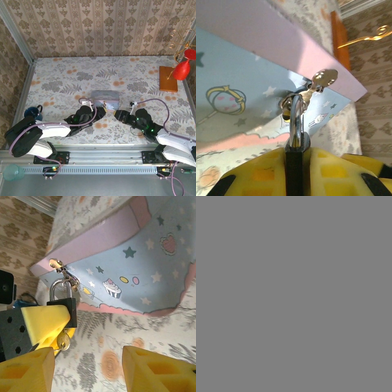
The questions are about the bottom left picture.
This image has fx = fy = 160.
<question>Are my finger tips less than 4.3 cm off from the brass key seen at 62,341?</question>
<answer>No</answer>
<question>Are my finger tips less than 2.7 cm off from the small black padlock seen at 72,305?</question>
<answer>No</answer>
